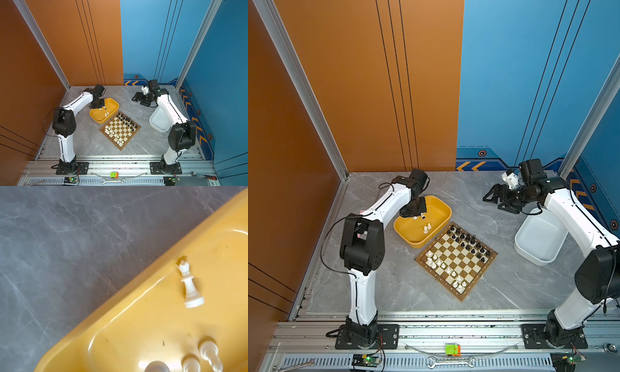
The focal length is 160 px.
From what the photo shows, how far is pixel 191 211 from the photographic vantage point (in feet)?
0.482

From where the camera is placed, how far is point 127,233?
0.162 m

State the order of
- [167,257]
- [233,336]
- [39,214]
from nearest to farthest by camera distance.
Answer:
[167,257], [233,336], [39,214]

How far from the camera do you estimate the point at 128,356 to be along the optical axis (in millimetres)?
174

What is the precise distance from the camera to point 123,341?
0.566 ft

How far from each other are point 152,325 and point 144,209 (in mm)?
109

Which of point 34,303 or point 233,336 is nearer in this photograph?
point 233,336

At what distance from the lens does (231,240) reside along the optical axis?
137 mm

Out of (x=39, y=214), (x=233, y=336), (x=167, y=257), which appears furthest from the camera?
(x=39, y=214)

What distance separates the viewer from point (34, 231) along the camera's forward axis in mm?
182

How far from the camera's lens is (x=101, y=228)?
0.167 meters

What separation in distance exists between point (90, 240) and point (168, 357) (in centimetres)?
14.1

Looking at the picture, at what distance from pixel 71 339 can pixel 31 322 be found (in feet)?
0.348

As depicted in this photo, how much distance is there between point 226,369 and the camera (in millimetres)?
151

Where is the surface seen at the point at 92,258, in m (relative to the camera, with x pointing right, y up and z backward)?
(-0.030, 0.019, -0.173)

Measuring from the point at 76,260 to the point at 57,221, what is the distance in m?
0.038

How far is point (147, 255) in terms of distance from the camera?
0.160m

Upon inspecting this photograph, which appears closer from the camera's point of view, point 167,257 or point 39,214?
point 167,257

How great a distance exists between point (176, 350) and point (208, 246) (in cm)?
10.8

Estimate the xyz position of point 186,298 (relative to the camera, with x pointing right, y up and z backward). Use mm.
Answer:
(59, -17, -141)

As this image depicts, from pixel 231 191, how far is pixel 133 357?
0.186 metres

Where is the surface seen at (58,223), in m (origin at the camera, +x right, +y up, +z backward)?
(-0.061, 0.049, -0.176)

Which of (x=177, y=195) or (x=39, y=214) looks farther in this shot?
(x=39, y=214)
